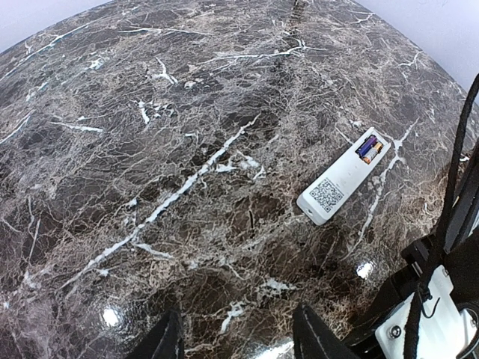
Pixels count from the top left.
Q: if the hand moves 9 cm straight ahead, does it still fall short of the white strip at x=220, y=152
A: yes
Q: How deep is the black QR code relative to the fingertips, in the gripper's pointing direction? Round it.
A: 14 cm
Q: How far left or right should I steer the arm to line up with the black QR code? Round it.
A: right by 8 cm
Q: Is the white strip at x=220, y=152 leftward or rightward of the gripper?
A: left
